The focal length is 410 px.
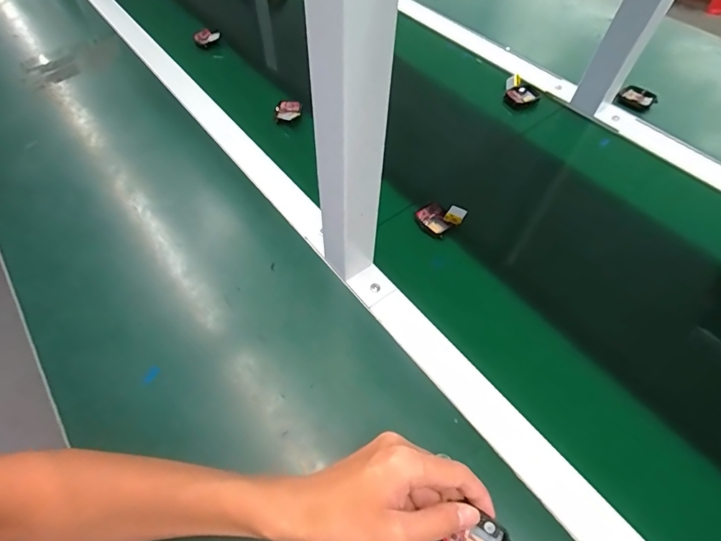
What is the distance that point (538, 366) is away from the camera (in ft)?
1.56

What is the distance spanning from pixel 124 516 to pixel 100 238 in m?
0.32

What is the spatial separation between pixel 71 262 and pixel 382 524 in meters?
0.42

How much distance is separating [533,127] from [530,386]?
36.2 centimetres

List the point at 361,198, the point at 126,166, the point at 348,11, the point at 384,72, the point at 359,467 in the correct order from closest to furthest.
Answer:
1. the point at 348,11
2. the point at 384,72
3. the point at 359,467
4. the point at 361,198
5. the point at 126,166

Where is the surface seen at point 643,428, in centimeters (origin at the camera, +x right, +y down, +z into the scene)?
(27.0, 15.2, 41.8)

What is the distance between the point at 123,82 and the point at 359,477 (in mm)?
650

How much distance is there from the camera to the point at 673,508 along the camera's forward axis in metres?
0.38

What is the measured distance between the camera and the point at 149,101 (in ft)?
1.90

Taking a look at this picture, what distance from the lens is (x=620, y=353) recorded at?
85.0 cm

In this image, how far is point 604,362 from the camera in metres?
0.86

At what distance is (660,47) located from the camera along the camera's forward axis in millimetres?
669

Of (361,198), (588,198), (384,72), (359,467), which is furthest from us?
(588,198)

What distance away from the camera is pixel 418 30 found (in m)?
0.62

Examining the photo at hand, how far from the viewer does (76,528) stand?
0.28 m

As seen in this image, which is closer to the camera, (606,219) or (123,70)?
(123,70)

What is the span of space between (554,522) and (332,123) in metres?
0.35

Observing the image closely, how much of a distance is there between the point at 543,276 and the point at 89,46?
3.163 ft

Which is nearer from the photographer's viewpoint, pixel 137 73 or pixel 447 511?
pixel 447 511

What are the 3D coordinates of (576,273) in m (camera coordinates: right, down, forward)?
(0.434, 0.006, 0.868)

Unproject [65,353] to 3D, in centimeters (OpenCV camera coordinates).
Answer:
(-30.0, 8.4, 39.5)

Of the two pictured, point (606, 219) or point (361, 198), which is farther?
point (606, 219)

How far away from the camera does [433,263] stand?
49.6cm
